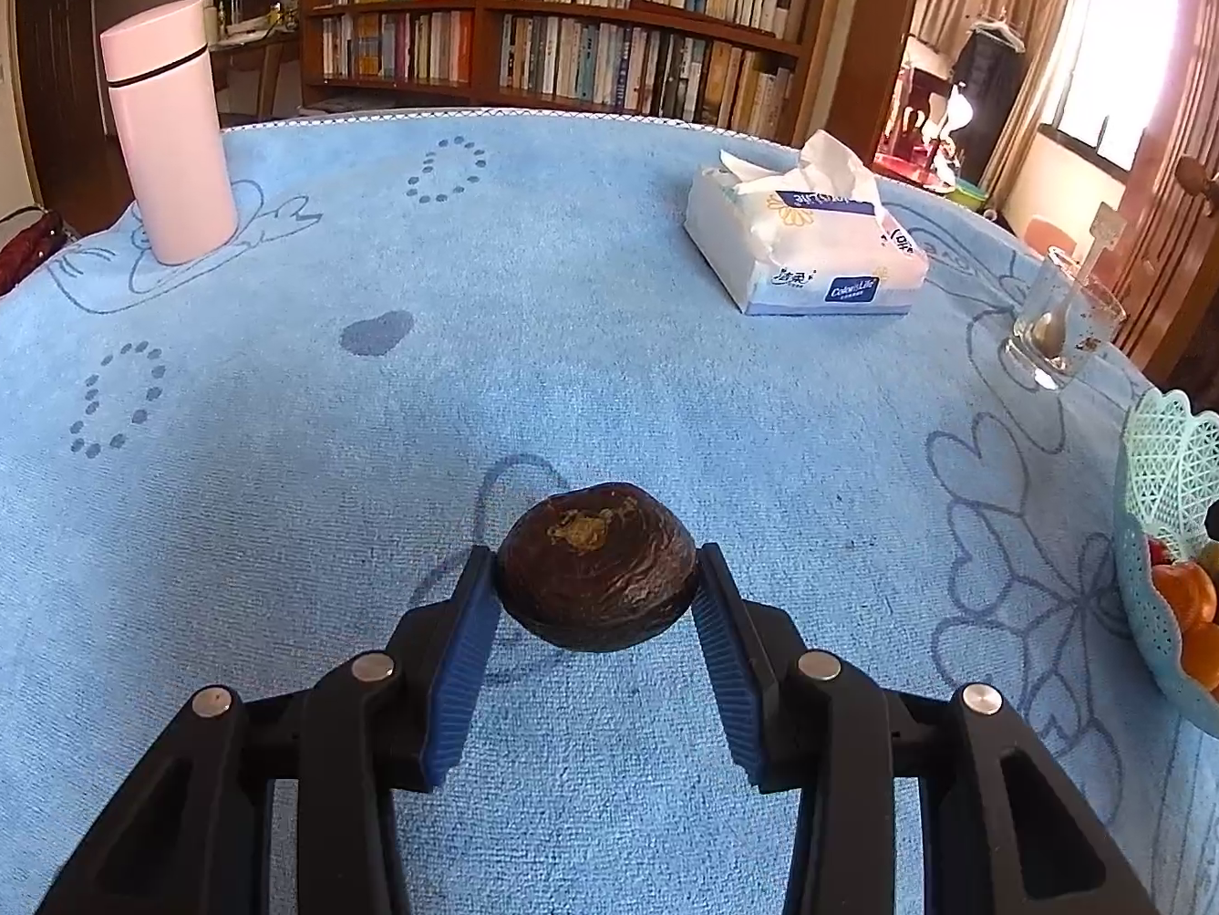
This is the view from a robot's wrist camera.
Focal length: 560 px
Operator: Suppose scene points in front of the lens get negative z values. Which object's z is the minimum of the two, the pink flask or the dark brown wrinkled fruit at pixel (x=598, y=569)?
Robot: The pink flask
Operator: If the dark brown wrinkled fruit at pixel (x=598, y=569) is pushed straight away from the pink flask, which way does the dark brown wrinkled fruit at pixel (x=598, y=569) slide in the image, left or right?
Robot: Right
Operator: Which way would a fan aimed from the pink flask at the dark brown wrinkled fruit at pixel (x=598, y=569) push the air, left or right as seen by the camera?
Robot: Right
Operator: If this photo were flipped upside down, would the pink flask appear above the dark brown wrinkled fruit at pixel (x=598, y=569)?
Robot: No
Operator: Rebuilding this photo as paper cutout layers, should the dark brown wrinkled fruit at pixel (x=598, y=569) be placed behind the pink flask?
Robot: No
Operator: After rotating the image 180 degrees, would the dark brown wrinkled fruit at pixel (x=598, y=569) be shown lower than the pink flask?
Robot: No
